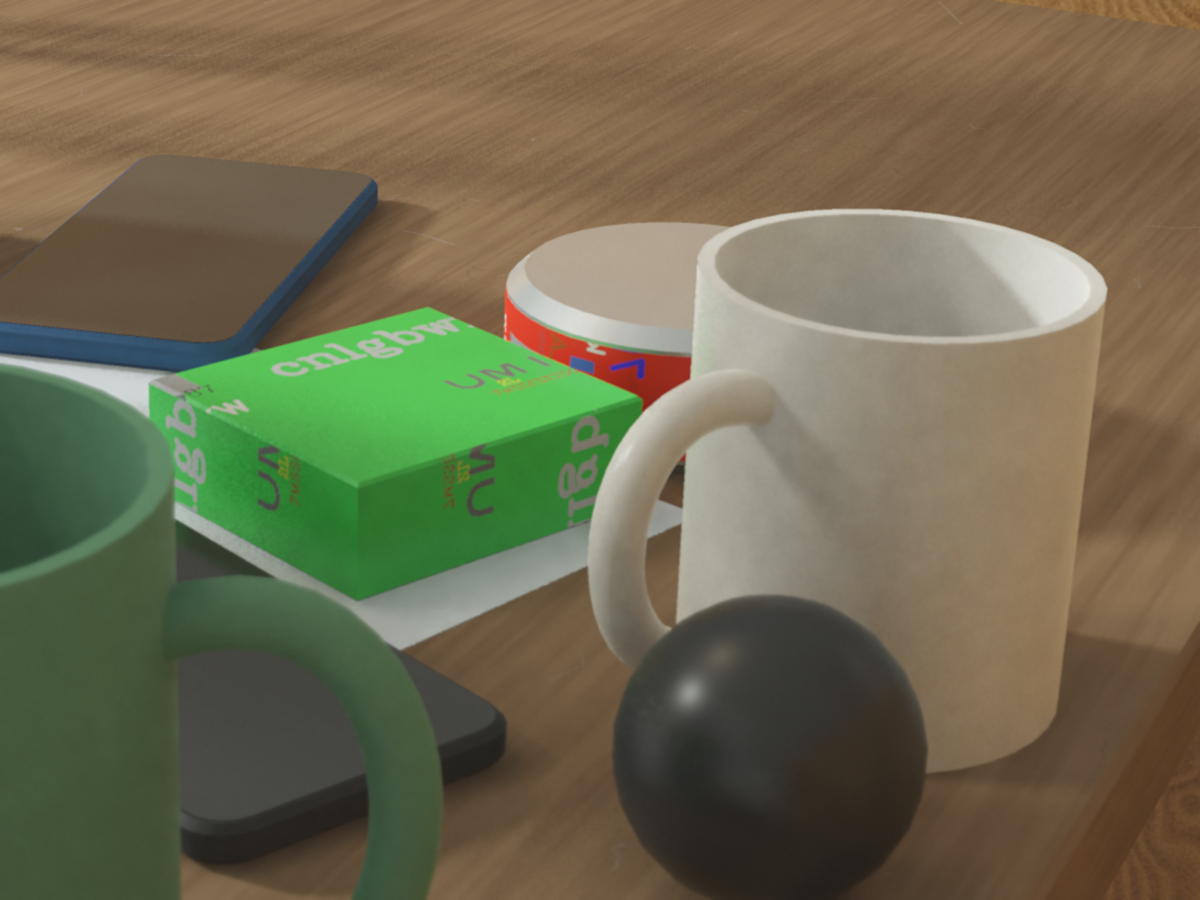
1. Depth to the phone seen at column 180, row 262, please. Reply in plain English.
Seen from the camera, the phone seen at column 180, row 262 lies at a depth of 73 centimeters.
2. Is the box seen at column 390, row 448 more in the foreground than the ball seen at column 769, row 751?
no
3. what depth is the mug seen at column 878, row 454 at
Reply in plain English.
The mug seen at column 878, row 454 has a depth from the camera of 49 centimeters.
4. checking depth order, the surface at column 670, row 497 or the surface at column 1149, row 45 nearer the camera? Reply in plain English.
Between the surface at column 670, row 497 and the surface at column 1149, row 45, the lens is nearest to the surface at column 670, row 497.
